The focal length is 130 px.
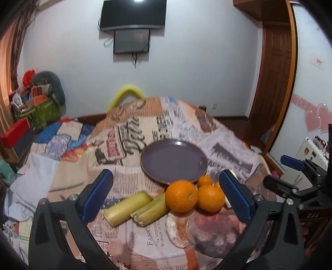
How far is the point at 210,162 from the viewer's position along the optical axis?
0.374 metres

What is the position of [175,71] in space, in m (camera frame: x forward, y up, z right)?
(1.457, 0.788, 0.119)

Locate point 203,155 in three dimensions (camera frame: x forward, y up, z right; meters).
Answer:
(0.383, -0.066, 0.117)

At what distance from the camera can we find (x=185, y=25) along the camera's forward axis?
1.136 metres

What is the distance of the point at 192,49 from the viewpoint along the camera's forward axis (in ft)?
4.403

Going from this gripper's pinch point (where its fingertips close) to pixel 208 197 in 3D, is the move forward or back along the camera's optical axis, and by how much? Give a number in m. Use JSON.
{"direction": "forward", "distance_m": 0.084}

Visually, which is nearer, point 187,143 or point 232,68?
point 187,143

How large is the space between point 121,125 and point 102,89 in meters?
1.069

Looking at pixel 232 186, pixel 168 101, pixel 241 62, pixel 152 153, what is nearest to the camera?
pixel 232 186

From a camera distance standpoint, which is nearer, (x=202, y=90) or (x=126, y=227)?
(x=126, y=227)

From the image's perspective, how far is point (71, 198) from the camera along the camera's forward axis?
0.195ft

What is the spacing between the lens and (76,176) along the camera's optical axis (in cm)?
29.5

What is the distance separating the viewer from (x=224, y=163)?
36.5 centimetres

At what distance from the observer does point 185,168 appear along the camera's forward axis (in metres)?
0.352

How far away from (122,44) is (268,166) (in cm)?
212.7

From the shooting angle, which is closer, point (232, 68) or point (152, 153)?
point (152, 153)

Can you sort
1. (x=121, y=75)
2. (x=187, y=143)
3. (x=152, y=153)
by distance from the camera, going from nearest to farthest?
(x=152, y=153), (x=187, y=143), (x=121, y=75)

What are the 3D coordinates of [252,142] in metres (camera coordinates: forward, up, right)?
(1.565, -0.118, 1.268)

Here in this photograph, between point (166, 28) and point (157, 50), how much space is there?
0.320m

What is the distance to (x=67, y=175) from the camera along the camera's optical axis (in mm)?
289

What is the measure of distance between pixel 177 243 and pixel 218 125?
62.1cm

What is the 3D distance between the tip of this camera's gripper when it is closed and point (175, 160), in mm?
252

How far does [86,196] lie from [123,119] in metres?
0.613

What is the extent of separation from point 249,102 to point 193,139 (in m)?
2.227

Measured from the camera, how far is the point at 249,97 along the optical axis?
77.76 inches

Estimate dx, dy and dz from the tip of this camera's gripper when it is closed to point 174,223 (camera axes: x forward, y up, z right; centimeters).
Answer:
(5.8, -12.7, 1.4)

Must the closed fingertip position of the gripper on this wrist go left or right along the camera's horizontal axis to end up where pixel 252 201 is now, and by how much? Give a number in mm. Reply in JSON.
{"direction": "right", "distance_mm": 58}
